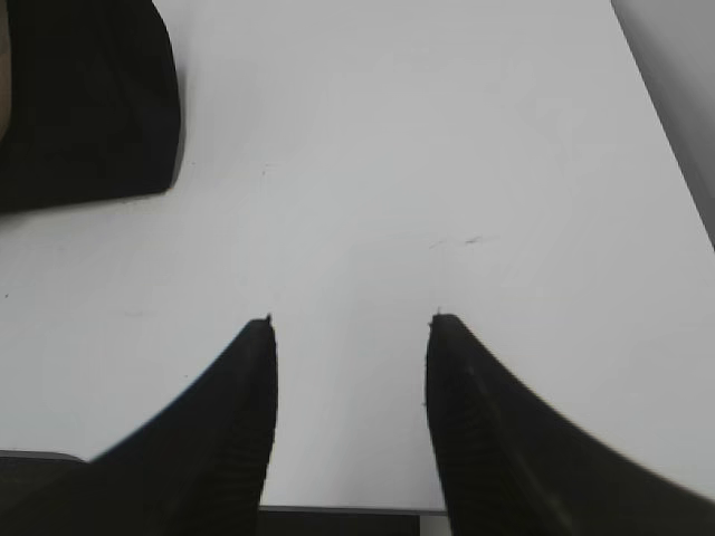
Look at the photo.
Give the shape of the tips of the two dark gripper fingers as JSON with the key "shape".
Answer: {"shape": "tapered"}
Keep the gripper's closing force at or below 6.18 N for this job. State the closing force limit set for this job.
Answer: The closing force limit is 6.18 N.
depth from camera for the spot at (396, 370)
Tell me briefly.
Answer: Maybe 33.6 cm.
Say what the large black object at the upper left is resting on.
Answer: a white surface
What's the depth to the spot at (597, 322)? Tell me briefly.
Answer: 35.6 cm or so.
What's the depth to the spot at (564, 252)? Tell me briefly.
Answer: About 38.4 cm.
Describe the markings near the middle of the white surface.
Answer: small dark scuff marks
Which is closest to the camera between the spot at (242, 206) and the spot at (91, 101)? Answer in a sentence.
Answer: It's the spot at (91, 101).
